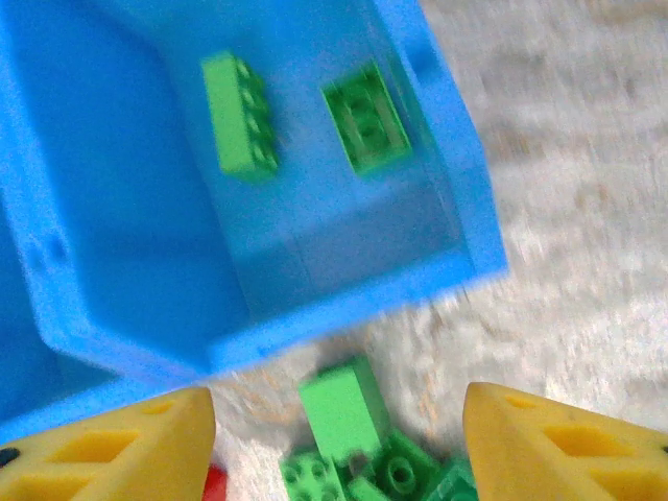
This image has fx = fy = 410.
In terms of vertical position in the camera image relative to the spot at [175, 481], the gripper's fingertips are further up.
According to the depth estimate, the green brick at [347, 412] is 19.8 centimeters from the camera.
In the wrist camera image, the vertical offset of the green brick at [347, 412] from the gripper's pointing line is 8.4 centimeters down.
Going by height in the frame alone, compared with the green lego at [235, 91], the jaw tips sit lower.
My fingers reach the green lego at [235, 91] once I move 5.4 centimeters left, 5.7 centimeters up and 16.2 centimeters forward.
